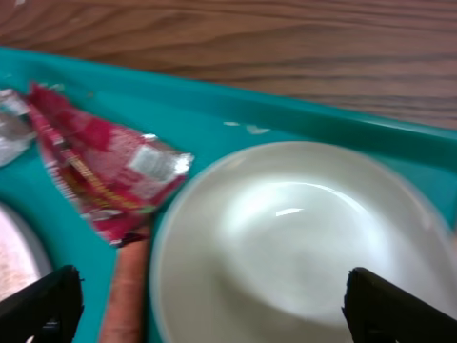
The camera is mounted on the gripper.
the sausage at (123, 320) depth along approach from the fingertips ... 5.1 centimetres
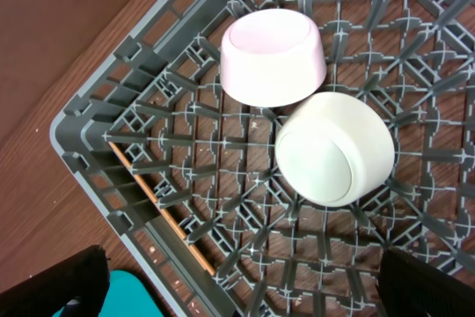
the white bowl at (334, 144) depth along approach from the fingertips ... 15.9 centimetres
